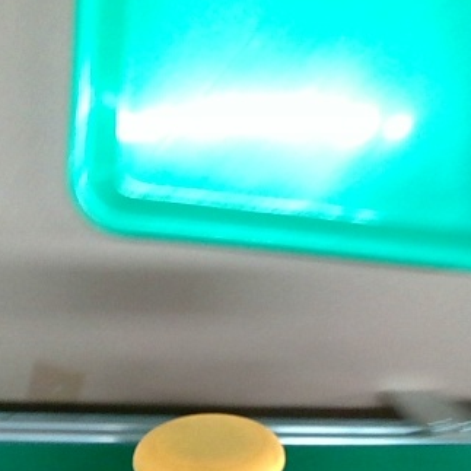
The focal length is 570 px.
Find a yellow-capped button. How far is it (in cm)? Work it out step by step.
Position in the image: (207, 460)
Edges: (133, 462), (285, 462)
Apparent size = 285 - 133 = 152 px
Real size ≈ 3.9 cm
Depth = focal length * real size / apparent size = 570 * 3.9 / 152 = 14.6 cm
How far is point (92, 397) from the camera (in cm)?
32.3
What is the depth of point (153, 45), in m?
0.288
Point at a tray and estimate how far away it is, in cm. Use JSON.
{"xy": [350, 110], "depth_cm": 30.2}
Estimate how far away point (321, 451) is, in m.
0.265
